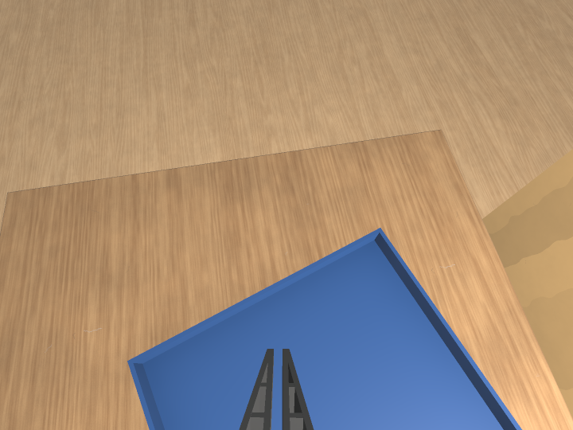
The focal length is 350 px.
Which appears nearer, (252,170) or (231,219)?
(231,219)

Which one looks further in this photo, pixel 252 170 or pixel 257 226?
pixel 252 170

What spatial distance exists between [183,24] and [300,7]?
529 millimetres

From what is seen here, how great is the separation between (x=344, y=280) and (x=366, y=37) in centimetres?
144.4

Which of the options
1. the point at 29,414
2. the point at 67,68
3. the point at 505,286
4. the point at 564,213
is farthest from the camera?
the point at 67,68

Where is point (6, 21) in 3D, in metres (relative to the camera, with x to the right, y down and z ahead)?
(-1.226, -0.849, 1.515)

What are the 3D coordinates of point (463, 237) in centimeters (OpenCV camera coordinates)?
(19.2, 2.5, 37.5)

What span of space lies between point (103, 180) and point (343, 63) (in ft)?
4.147

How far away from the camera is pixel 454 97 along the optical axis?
1356mm

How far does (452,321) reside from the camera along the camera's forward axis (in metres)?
0.339

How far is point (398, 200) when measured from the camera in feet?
1.292

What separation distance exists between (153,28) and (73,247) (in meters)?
1.461

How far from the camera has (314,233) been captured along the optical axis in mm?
376

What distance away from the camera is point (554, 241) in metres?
0.648

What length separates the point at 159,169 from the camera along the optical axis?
3.959ft

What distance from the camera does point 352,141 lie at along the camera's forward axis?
1264 mm

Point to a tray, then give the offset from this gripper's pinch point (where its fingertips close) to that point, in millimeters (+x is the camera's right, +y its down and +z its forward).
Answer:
(338, 349), offset (53, 51, 142)

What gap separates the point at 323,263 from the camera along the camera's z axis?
1.118 ft
